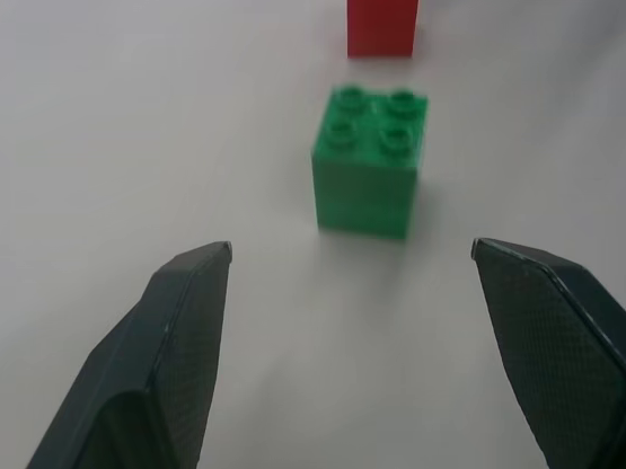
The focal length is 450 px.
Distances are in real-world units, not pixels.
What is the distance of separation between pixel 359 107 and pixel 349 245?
0.046 m

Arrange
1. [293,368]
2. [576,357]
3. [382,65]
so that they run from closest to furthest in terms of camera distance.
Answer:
[576,357] < [293,368] < [382,65]

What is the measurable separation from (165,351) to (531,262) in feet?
0.203

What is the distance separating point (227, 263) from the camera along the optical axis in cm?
9.6

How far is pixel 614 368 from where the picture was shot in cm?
6.0

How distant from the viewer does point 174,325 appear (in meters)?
0.065

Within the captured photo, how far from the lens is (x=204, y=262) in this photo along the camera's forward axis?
0.081m

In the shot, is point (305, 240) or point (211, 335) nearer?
point (211, 335)

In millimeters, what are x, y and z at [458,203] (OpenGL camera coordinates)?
(52, 11, -159)

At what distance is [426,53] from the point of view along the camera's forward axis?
0.213 m

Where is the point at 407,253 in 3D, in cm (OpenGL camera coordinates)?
(3.2, -0.6, -14.9)

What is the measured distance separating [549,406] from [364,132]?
0.303 feet

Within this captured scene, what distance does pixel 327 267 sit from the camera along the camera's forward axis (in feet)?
0.490

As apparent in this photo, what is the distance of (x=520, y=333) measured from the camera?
81 millimetres

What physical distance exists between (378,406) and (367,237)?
6.0 cm

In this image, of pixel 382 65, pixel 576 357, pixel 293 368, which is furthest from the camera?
pixel 382 65

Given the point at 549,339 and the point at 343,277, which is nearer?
the point at 549,339

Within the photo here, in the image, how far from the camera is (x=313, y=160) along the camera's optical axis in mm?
136

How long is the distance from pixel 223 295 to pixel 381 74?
153 mm

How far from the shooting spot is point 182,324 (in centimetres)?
6.7

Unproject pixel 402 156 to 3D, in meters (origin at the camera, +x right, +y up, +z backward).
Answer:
(0.026, 0.023, -0.132)

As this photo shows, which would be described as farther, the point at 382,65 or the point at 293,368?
the point at 382,65
